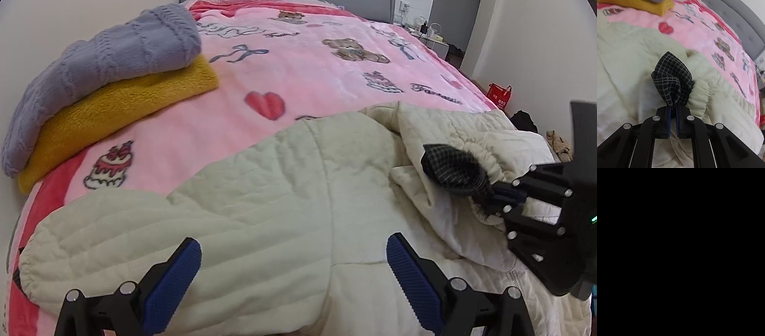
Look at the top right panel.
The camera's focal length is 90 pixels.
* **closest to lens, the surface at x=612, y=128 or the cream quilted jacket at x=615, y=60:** the surface at x=612, y=128
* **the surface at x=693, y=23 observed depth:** 0.54 metres
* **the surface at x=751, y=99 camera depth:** 0.47 metres
